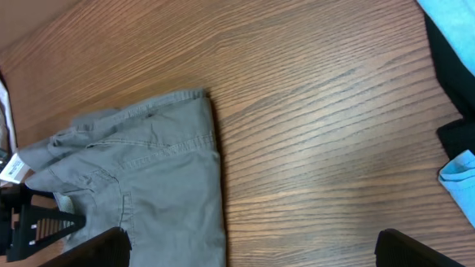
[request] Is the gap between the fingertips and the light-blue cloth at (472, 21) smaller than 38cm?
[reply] Yep.
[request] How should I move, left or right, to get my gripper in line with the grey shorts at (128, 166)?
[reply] Left.
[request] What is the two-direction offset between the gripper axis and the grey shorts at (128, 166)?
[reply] 17.6cm left and 11.0cm down.
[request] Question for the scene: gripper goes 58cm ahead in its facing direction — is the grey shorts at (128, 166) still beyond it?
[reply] Nope.
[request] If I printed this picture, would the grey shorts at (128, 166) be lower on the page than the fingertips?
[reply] Nope.
